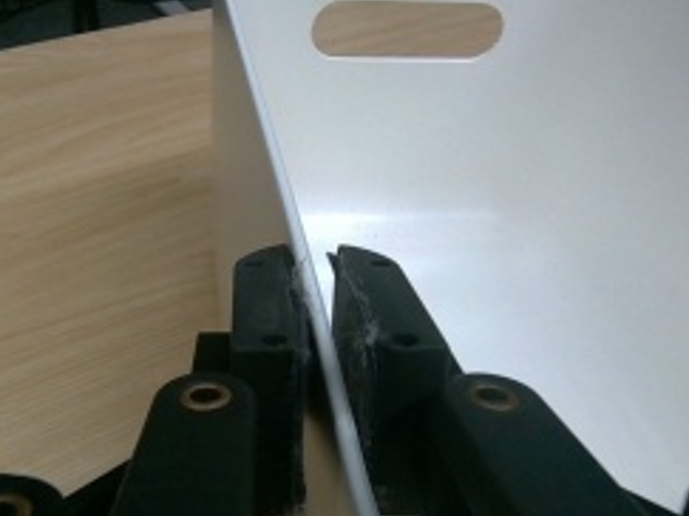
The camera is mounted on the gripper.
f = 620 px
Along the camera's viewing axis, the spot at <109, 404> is 22.8 cm out.
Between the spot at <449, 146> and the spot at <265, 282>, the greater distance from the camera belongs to the spot at <449, 146>.
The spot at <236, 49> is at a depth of 16.3 cm.
